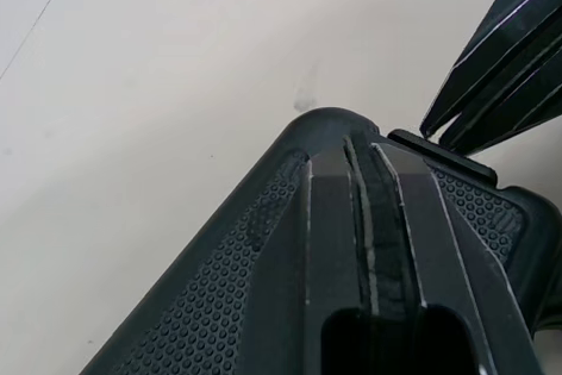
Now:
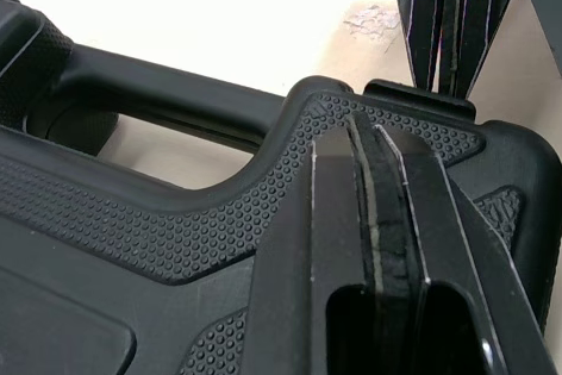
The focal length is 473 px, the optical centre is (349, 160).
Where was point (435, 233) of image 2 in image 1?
on the gripper
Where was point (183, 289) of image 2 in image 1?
moved
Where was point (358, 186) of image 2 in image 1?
on the gripper
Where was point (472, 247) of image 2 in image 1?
on the gripper
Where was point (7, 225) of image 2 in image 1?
out of view
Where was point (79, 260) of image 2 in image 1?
out of view
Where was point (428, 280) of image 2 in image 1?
on the gripper
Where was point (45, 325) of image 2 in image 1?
out of view
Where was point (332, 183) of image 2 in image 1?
on the gripper
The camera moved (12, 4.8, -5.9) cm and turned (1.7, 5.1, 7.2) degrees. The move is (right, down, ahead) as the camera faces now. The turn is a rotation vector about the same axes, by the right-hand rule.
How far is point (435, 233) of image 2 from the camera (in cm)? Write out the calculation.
In image 1: it moves with the camera, so can't triangulate
Depth ≈ 6.4 cm
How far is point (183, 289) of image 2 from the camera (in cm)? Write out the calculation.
In image 1: it moved, so can't triangulate
Depth ≈ 9.6 cm
